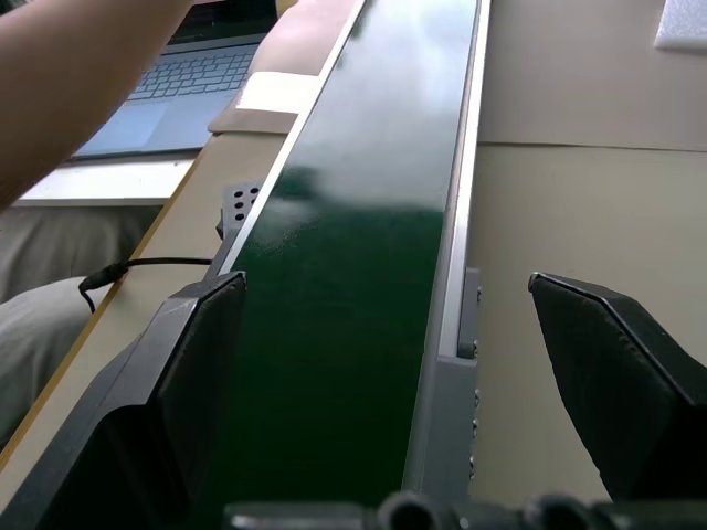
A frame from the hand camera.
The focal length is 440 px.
* **distance from camera to the green conveyor belt @ (363,220):** 175 mm
* **the surface at (254,101) observed depth:** 363 mm
* **3D dist the surface at (443,367) to the green conveyor belt @ (363,220):** 68 mm
